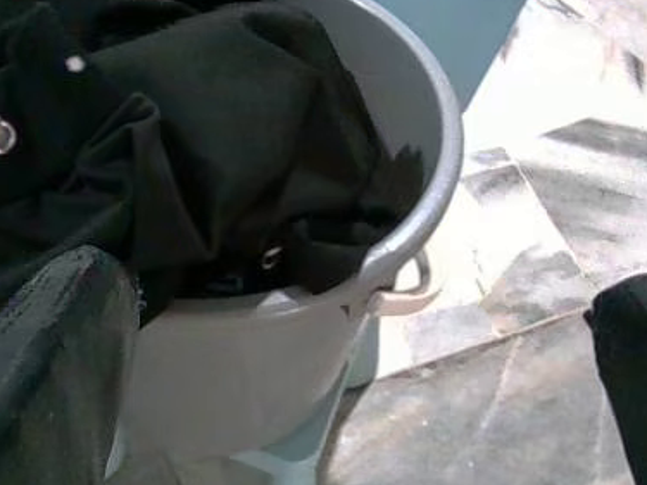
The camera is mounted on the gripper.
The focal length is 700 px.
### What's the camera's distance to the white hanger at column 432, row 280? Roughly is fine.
This photo doesn't show any white hanger.

### How much distance separates the camera from the grey bucket at column 430, row 195? Roughly is fine.
41 centimeters

